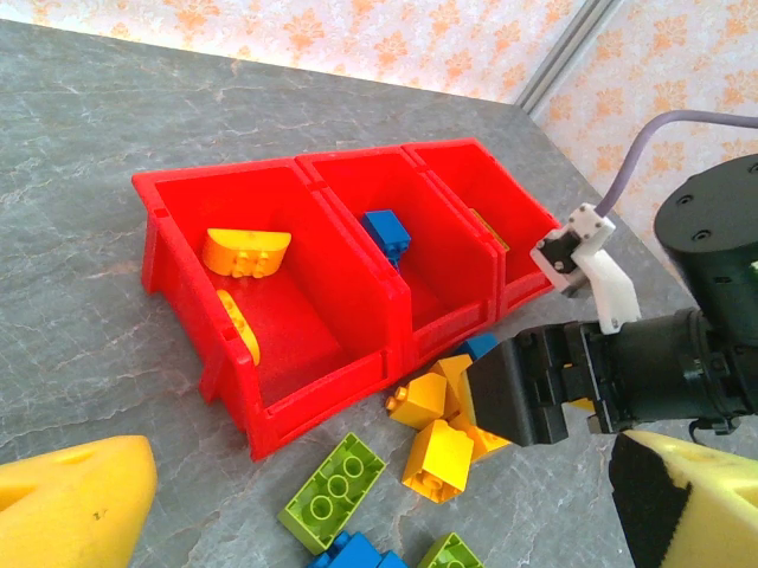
Query: If an editor dragged the two together until they overlapped, respecting occlusion by depth, which of the blue brick at (383,225) or the green brick at (316,514) would get covered?
Result: The blue brick.
Query: If y coordinates were measured upward from the bottom edge of the photo, which of the blue brick at (383,225) or the green brick at (316,514) would have the larger y?
Result: The blue brick.
